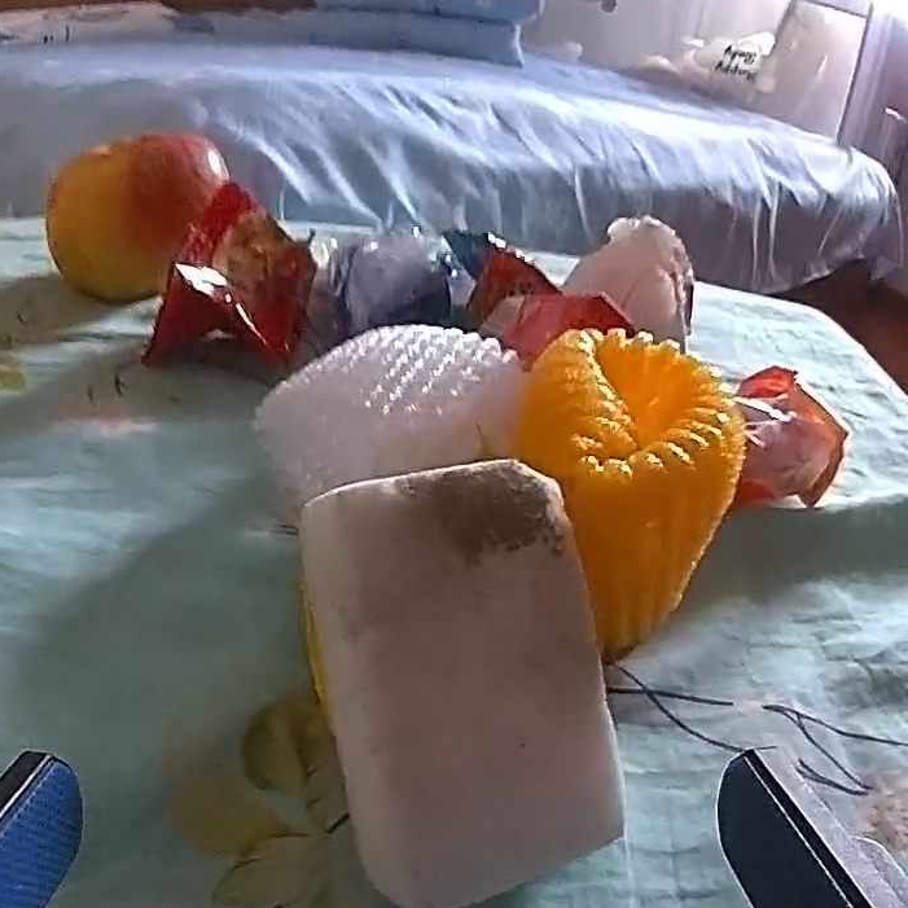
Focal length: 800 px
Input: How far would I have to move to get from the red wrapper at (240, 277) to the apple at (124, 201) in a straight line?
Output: 7.1 centimetres
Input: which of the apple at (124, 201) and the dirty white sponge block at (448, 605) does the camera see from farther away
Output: the apple
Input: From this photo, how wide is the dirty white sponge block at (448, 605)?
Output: 5.1 centimetres
